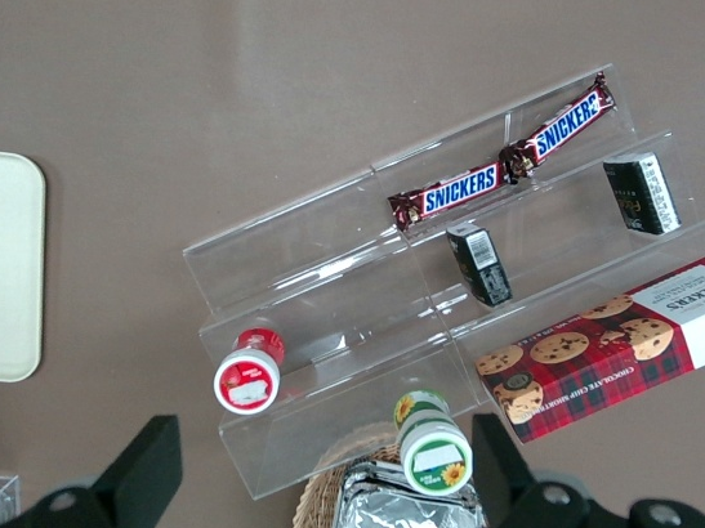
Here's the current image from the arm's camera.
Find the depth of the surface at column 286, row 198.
57.0 cm
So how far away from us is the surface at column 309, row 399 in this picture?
48.6 cm
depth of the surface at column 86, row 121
55.2 cm
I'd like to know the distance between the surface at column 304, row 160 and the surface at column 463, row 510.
40.6 cm
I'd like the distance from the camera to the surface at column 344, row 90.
55.6 cm
